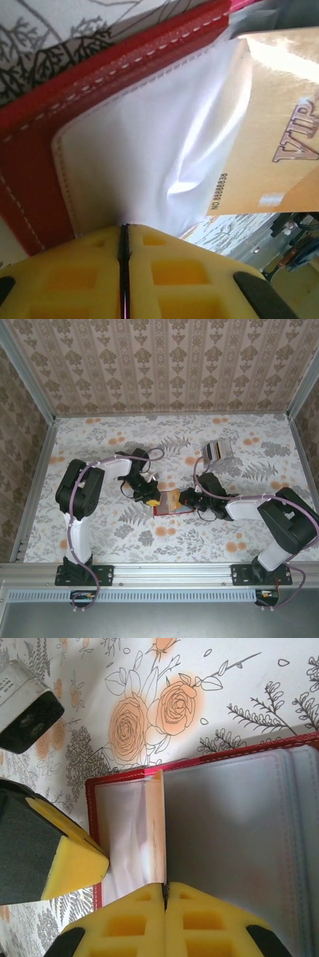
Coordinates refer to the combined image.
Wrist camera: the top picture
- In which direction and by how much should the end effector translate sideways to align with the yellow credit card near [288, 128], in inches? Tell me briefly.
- 1.9 in right, roughly.
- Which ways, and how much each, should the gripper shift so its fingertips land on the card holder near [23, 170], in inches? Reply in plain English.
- To get to the card holder near [23, 170]: 0.7 in left, 1.5 in up and 0.8 in back.
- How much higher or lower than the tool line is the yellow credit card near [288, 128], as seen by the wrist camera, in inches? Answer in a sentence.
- Offset is 1.1 in up.
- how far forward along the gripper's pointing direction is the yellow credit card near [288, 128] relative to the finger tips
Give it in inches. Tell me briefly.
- 0.6 in or so.
